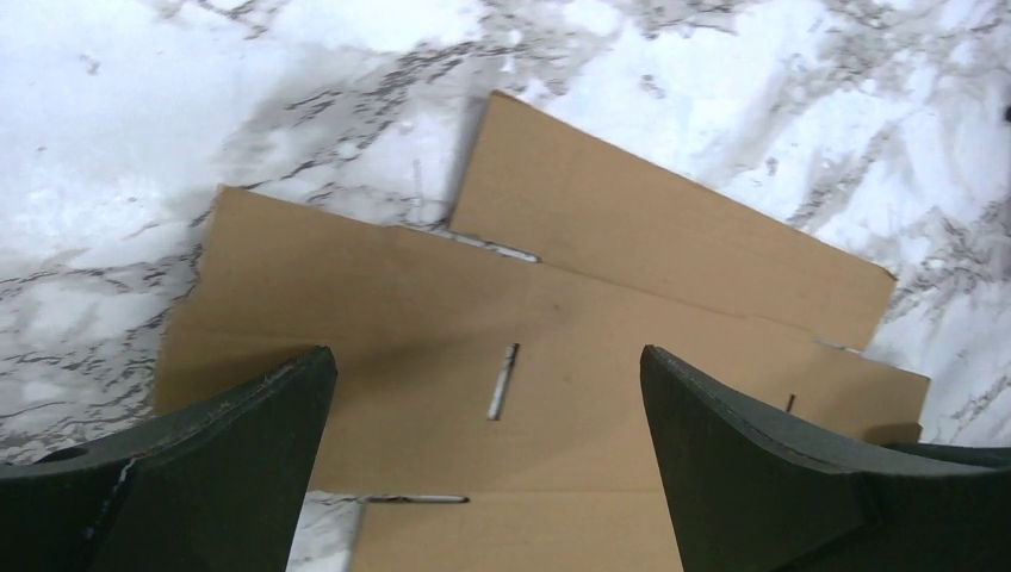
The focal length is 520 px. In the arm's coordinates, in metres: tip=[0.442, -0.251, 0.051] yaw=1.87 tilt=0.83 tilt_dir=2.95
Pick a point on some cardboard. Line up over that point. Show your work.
Cardboard: pixel (668, 271)
Going straight down, the gripper lands at: (447, 334)
Error right in the image ~ 0.098 m
Error up in the image ~ 0.017 m
Image right, in the arm's axes = (cos(yaw), sin(yaw)) = (cos(1.87), sin(1.87)) = (-0.295, 0.956)
Image up, in the arm's axes = (-sin(yaw), cos(yaw)) = (-0.956, -0.295)
Move = error right * image right + error up * image up = 0.098 * (-0.295, 0.956) + 0.017 * (-0.956, -0.295) = (-0.045, 0.089) m
Goal = tip + move = (0.442, -0.251) + (-0.045, 0.089) = (0.397, -0.162) m
Length of the move = sqrt((-0.045)**2 + 0.089**2) = 0.100 m
Lined up before the move (within 0.02 m)? 0.100 >= 0.02, so no
